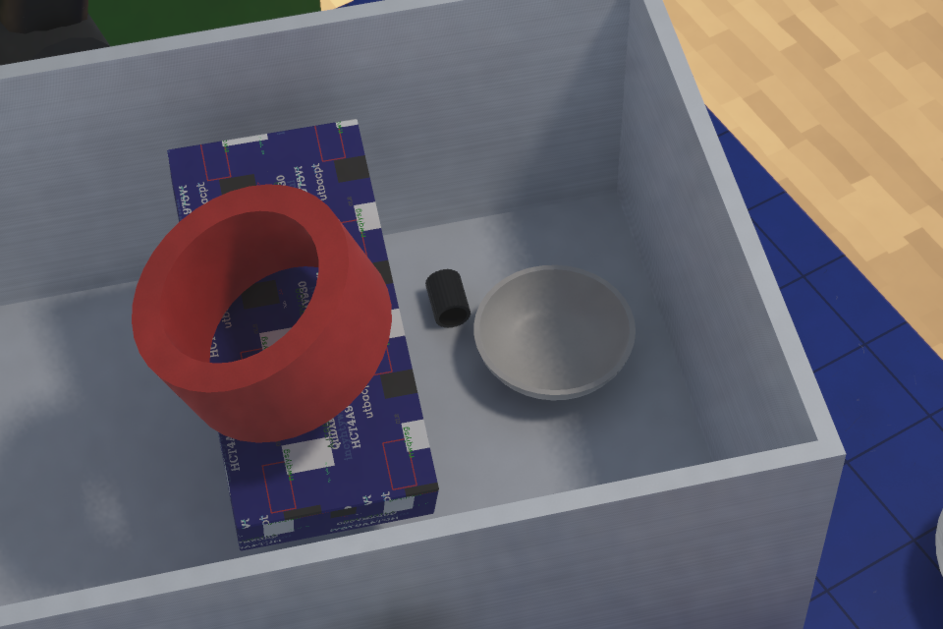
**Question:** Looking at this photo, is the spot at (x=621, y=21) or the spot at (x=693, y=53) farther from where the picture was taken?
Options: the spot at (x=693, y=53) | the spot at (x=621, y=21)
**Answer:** the spot at (x=693, y=53)

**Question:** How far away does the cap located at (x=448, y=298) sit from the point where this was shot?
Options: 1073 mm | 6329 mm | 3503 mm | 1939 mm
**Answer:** 1073 mm

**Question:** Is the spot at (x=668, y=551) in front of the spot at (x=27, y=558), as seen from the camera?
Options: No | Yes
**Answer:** Yes

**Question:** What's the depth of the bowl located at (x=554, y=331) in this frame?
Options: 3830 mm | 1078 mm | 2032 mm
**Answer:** 1078 mm

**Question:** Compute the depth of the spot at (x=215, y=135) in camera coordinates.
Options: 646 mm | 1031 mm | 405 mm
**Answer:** 1031 mm

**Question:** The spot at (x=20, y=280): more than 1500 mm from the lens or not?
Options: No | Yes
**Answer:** No

